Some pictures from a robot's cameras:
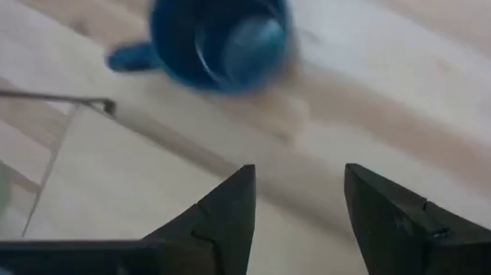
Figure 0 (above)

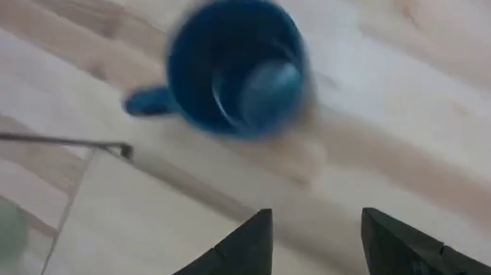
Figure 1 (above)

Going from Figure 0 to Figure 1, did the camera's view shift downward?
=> No.
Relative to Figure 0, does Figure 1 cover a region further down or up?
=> Up.
